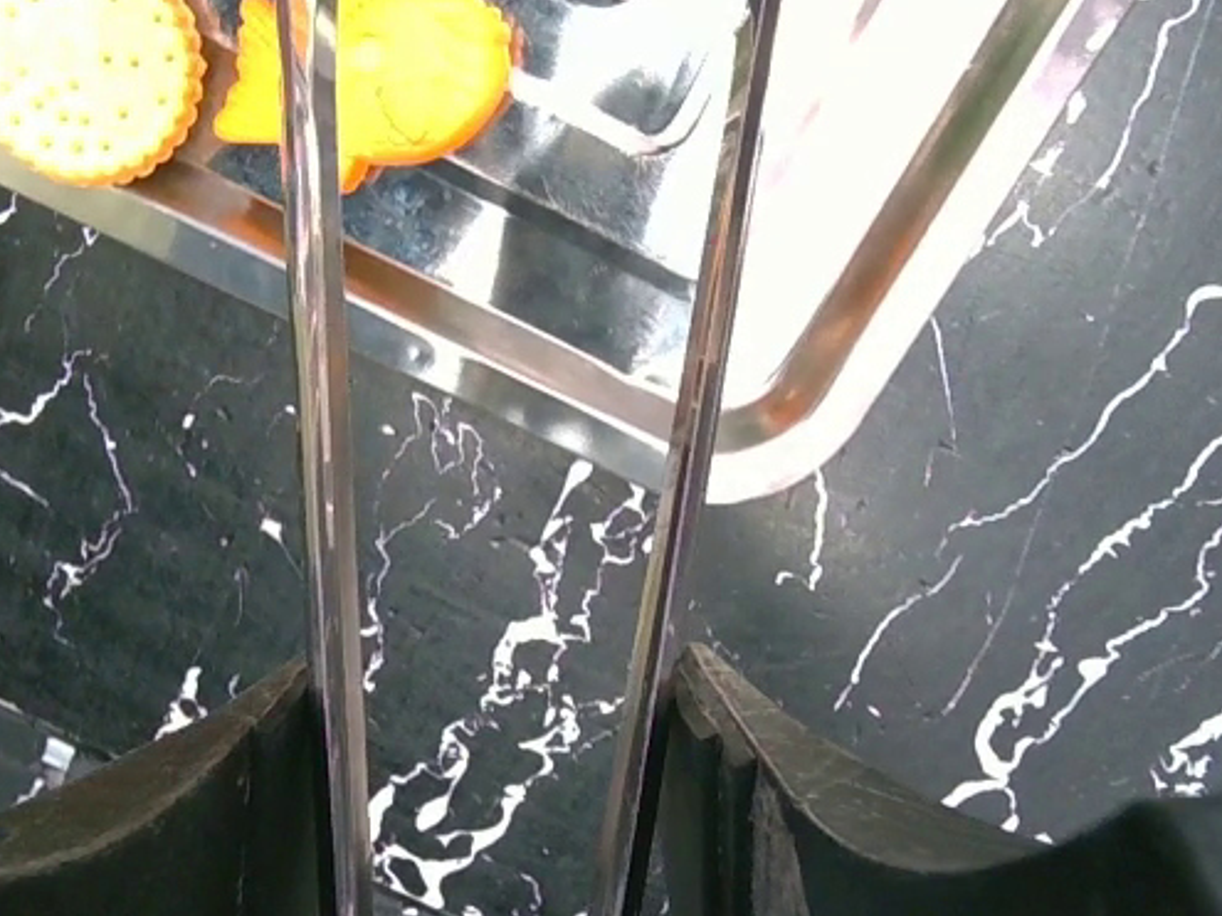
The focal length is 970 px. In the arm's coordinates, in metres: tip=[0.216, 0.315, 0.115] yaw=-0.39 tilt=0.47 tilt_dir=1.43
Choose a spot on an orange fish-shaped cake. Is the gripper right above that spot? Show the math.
Orange fish-shaped cake: at (423, 48)
Going straight down, the gripper lands at: (561, 454)
Gap right in the picture ≈ -0.026 m
Gap up in the picture ≈ 0.088 m
Picture right, in the arm's axes = (cos(yaw), sin(yaw)) = (cos(-0.39), sin(-0.39)) = (0.925, -0.380)
Picture up, in the arm's axes = (-sin(yaw), cos(yaw)) = (0.380, 0.925)
Move = gap right × picture right + gap up × picture up = -0.026 × (0.925, -0.380) + 0.088 × (0.380, 0.925) = (0.009, 0.091) m
New position = tip + move = (0.216, 0.315) + (0.009, 0.091) = (0.225, 0.406) m
Distance to move = √(0.009² + 0.091²) = 0.091 m
Lined up (within 0.02 m)? 0.091 ≥ 0.02, so no
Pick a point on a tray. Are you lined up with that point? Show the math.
Tray: at (522, 267)
Going straight down, the gripper lands at: (561, 454)
Gap right in the picture ≈ -0.010 m
Gap up in the picture ≈ 0.045 m
Picture right, in the arm's axes = (cos(yaw), sin(yaw)) = (cos(-0.39), sin(-0.39)) = (0.925, -0.380)
Picture up, in the arm's axes = (-sin(yaw), cos(yaw)) = (0.380, 0.925)
Move = gap right × picture right + gap up × picture up = -0.010 × (0.925, -0.380) + 0.045 × (0.380, 0.925) = (0.008, 0.045) m
New position = tip + move = (0.216, 0.315) + (0.008, 0.045) = (0.224, 0.360) m
Distance to move = √(0.008² + 0.045²) = 0.046 m
Lined up (within 0.02 m)? 0.046 ≥ 0.02, so no
